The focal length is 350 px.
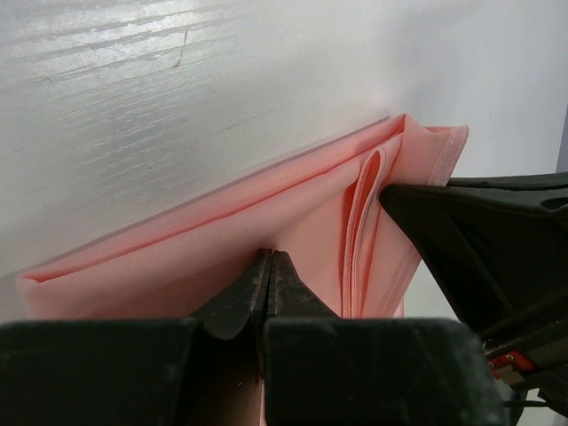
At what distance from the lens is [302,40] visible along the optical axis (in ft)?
0.460

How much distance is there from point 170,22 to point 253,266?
81 millimetres

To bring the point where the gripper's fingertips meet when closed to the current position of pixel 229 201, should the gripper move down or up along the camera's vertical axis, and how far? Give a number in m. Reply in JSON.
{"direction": "up", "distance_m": 0.023}

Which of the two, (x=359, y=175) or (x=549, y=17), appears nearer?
(x=359, y=175)

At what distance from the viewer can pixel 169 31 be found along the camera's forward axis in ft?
0.344

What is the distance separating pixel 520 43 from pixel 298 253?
300mm

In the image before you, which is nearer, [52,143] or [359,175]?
[52,143]

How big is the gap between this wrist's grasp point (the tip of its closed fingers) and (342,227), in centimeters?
4.9

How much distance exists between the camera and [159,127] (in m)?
0.110

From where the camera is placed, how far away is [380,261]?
198 mm

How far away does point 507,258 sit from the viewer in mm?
136

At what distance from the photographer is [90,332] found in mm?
33

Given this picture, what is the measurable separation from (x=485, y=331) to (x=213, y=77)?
0.145 metres

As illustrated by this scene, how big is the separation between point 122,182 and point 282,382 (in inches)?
3.69

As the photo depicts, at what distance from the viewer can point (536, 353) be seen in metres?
0.121

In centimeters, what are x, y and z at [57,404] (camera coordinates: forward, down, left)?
(2.9, 1.6, 2.0)

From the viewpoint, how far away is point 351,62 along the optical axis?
0.535ft

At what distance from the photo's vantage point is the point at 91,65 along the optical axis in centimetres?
9.3

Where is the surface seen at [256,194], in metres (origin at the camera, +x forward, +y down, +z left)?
(0.140, -0.009, 0.012)

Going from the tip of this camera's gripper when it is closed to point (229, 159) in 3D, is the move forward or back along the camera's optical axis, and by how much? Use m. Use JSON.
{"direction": "back", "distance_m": 0.019}

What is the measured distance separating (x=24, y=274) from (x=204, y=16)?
0.094 meters

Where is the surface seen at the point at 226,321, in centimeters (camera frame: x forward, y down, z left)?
(7.5, 2.2, 1.3)

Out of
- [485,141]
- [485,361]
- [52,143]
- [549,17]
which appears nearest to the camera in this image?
[485,361]

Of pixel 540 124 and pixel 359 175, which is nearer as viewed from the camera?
pixel 359 175

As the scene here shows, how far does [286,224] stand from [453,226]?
7.3cm

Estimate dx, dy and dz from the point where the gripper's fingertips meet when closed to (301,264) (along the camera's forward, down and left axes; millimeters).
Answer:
(20, 6, -13)

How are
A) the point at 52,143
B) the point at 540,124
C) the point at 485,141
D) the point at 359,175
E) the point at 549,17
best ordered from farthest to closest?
the point at 540,124
the point at 549,17
the point at 485,141
the point at 359,175
the point at 52,143
